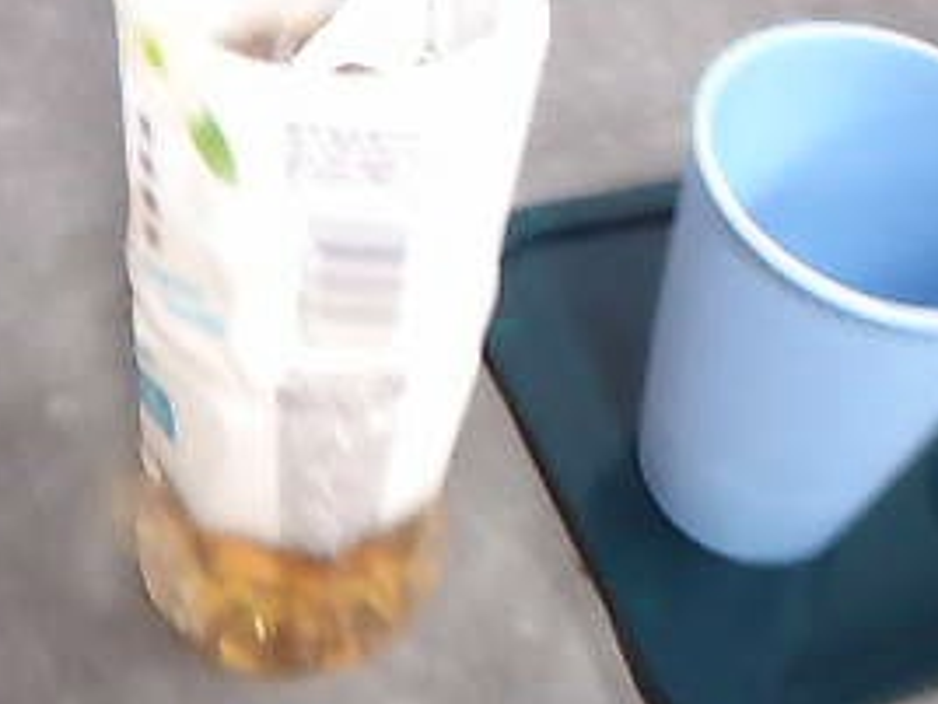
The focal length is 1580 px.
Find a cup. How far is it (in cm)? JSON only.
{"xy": [876, 218], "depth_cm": 37.2}
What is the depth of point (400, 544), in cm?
32.1
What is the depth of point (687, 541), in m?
0.385
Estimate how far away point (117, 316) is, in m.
0.388
